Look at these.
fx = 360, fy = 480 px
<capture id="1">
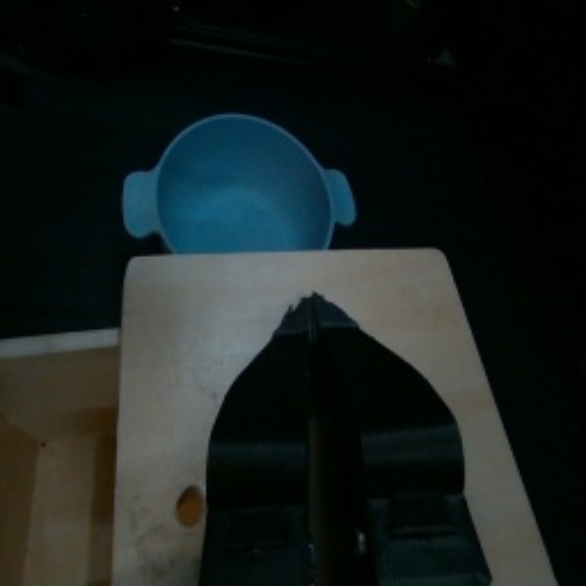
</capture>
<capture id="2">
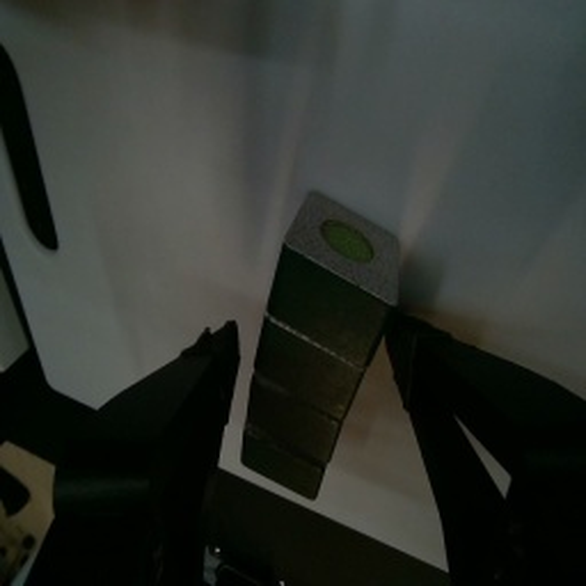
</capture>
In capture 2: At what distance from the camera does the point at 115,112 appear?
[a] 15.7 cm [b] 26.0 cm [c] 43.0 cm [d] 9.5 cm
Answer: [a] 15.7 cm
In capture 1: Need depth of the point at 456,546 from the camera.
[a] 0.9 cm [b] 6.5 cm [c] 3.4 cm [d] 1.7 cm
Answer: [b] 6.5 cm
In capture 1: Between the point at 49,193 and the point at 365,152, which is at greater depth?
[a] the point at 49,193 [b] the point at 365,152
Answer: [b] the point at 365,152
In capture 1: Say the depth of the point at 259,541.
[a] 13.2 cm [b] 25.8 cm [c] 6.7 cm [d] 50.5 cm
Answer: [c] 6.7 cm
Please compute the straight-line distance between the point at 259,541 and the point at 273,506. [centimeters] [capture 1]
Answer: 0.6 cm
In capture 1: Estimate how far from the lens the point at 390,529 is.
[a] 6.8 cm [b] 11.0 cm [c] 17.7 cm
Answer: [a] 6.8 cm
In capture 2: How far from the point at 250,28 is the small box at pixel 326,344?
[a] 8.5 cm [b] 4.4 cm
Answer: [a] 8.5 cm
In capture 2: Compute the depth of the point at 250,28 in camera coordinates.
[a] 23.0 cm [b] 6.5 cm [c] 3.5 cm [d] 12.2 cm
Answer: [d] 12.2 cm
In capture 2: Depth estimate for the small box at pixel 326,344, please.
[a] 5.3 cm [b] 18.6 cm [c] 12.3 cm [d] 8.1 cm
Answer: [c] 12.3 cm
